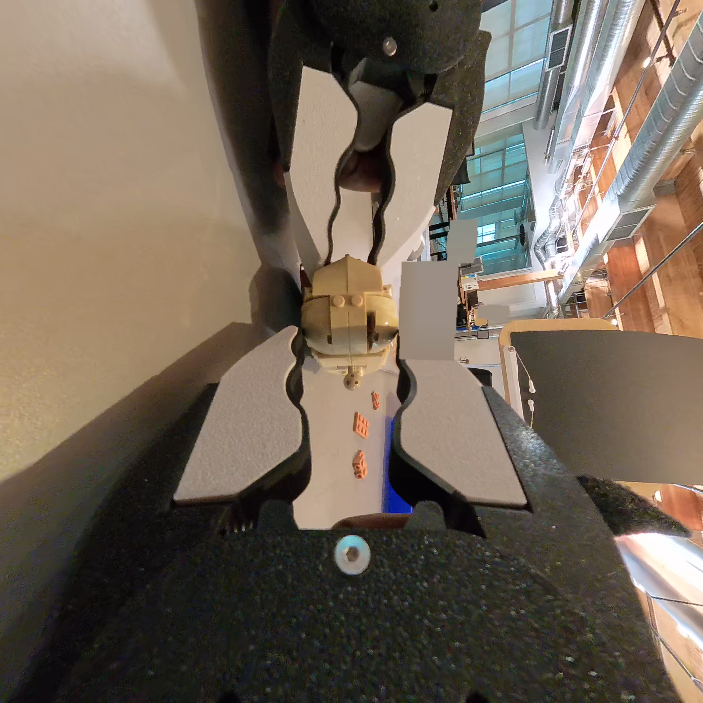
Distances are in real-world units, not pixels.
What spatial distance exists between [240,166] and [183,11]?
0.057 m

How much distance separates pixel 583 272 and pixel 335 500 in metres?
6.234

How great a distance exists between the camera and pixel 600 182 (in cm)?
464.2

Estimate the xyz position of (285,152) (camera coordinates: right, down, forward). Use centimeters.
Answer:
(-2.9, -8.8, 13.0)

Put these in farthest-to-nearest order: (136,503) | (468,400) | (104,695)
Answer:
(468,400)
(136,503)
(104,695)

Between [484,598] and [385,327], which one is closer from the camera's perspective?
[484,598]

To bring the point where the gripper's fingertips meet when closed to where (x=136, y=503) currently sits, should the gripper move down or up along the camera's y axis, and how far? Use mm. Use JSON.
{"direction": "down", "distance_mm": 40}

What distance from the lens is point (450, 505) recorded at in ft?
0.210

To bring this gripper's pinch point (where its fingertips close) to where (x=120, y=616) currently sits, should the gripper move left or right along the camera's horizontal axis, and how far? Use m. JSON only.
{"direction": "left", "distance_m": 0.033}

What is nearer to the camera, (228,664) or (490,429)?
(228,664)

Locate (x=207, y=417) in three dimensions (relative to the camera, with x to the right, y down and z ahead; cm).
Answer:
(-3.9, 1.8, 8.0)

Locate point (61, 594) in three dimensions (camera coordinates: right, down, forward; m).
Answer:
(-0.073, 0.061, 0.074)

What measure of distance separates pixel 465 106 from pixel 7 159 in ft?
0.538

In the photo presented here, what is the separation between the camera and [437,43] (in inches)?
4.87

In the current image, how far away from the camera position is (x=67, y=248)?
8.2cm

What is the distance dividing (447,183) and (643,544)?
6.112 meters

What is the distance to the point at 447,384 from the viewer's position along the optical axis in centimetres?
9.4

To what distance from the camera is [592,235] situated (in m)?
4.203

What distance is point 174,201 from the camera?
0.113 m

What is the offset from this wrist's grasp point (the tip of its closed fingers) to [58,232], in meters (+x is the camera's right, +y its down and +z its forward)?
(-0.079, -0.023, -0.064)

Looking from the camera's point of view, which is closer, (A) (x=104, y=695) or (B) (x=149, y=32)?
(A) (x=104, y=695)

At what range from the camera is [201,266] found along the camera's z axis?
12.1cm

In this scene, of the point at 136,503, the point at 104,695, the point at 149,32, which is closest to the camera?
the point at 104,695

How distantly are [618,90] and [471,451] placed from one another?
262.63 inches

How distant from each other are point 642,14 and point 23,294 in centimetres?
672.0

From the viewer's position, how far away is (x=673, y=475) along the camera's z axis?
0.511 metres

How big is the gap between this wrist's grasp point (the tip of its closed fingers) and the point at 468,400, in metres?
0.070
